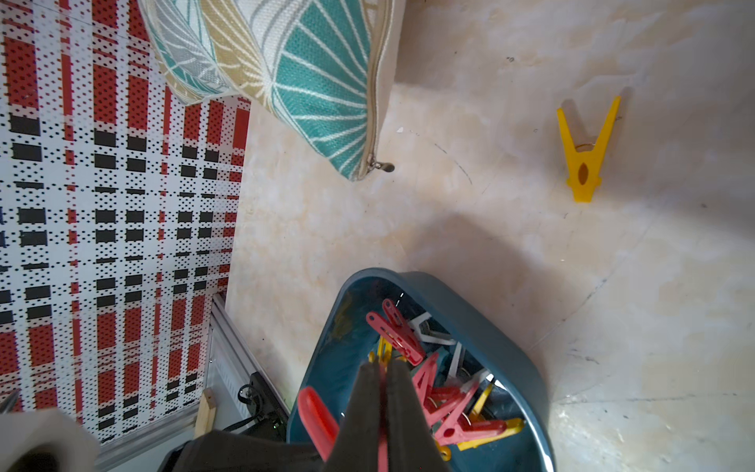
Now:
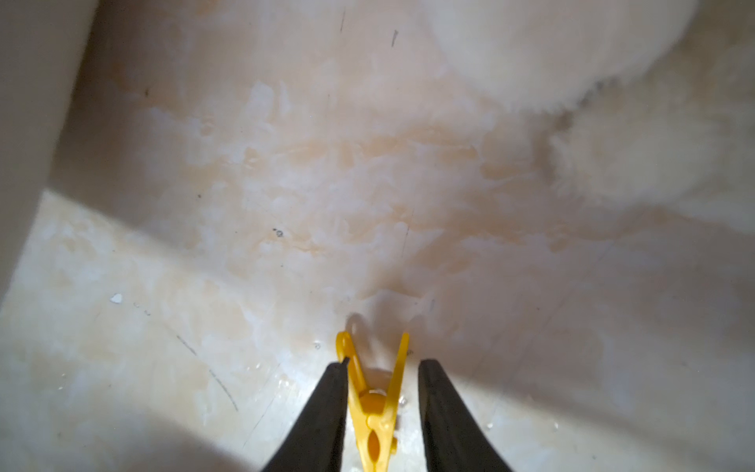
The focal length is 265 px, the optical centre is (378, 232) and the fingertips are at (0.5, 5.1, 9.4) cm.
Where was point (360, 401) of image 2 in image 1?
[574, 147]
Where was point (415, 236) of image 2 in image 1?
[632, 25]
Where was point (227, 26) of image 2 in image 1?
out of view
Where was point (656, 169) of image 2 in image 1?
out of view
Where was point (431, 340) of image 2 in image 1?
[641, 104]
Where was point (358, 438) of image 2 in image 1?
[571, 170]
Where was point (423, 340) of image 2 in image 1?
[632, 106]
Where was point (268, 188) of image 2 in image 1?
[504, 31]
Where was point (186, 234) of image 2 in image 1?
[445, 79]
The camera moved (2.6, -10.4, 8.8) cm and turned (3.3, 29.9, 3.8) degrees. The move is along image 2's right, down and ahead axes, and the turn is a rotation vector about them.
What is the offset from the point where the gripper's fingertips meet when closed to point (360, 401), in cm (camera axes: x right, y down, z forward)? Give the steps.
Same point in image 1: (574, 147)
Lens distortion: small
With the camera's turn undone = (574, 147) rotated by (-3.3, -29.9, -3.8) degrees = (403, 172)
Shift in y = 172 − 401 = -229 px
Pixels from centre = 172 − 232 = -60 px
Depth = (focal length × move down − pixels from centre × move ahead) / shift = (265 × (-10.4) − (-60) × 8.8) / (-229) = (-2756 − (-528)) / (-229) = -2228 / (-229) = 9.7 cm
Right of the camera ≈ -0.7 cm
Down from the camera ≈ 5.8 cm
From the fingertips = (right, down, depth) − fingertips = (-0.7, 5.8, 9.7) − (0.5, 5.1, 9.4) = (-1.2, 0.7, 0.3) cm
If I closed now, would that point be between the fingertips? yes
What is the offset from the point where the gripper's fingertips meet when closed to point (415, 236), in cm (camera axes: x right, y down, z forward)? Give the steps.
Same point in image 1: (632, 25)
Lens distortion: small, but non-square pixels can throw off triangulation
Depth by eye ≈ 11.2 cm
Right of the camera = (x − centre x) × depth / focal length = (415 − 378) × 11.2 / 265 = 1.6 cm
Down from the camera = (y − centre y) × depth / focal length = (236 − 232) × 11.2 / 265 = 0.2 cm
From the fingertips = (right, down, depth) − fingertips = (1.6, 0.2, 11.2) − (0.5, 5.1, 9.4) = (1.1, -4.9, 1.8) cm
If I closed now, would that point be between the fingertips? no
